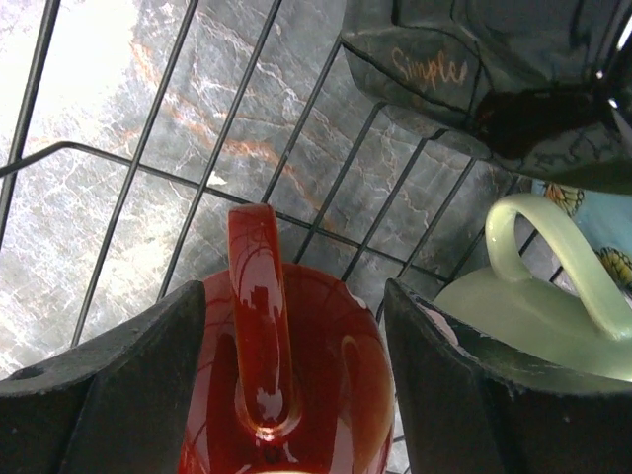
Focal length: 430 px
Q1. What's the distance between the spot at x=382, y=101 and the spot at x=118, y=171 (cm)?
A1. 11.7 centimetres

Q2. What's the depth to the spot at x=382, y=101 (cm)?
A2. 16.5 centimetres

Q3. Roughly how far is the spot at x=614, y=140 from the spot at x=346, y=399 in the actual scene (cm)?
A3. 10.7 centimetres

Q4. How far is the spot at x=118, y=171 from where the picture was taken (cm)?
A4. 18.6 centimetres

Q5. how far away is the spot at x=585, y=283 from the camera in this shot
In cm, please.
A5. 15.0 centimetres

Q6. Based on this photo, what's the distance between the spot at x=535, y=253 and the spot at x=585, y=283 (cm)?
A6. 9.9 centimetres

Q7. Range to the spot at x=346, y=399 (cm)?
A7. 14.3 centimetres

